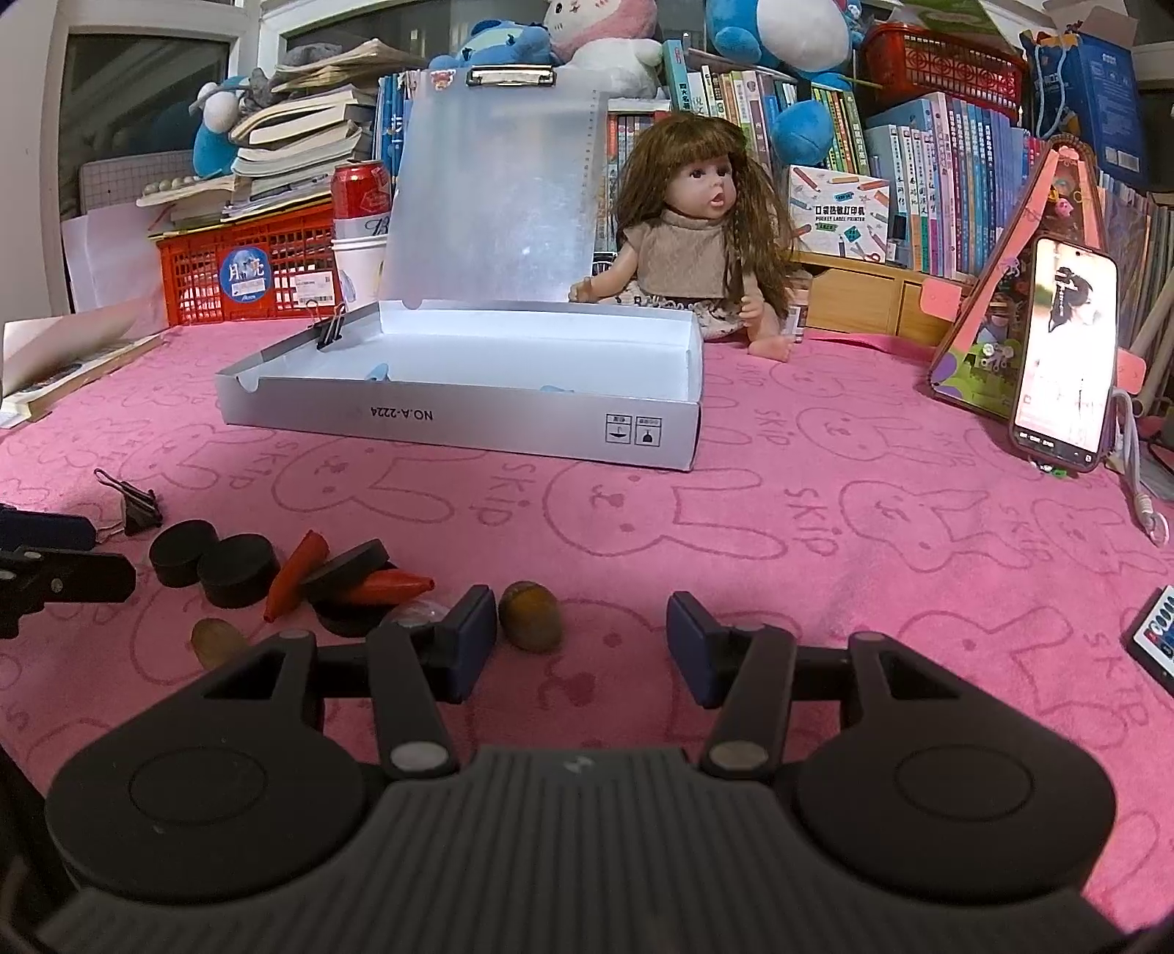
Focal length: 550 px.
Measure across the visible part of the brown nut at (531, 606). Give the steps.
Actual span ≈ 2.3 cm
Endpoints: (531, 581), (531, 652)
Apparent span = 652 - 581 = 71 px
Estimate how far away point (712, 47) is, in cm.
51.0
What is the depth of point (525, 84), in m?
0.51
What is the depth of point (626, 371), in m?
0.40
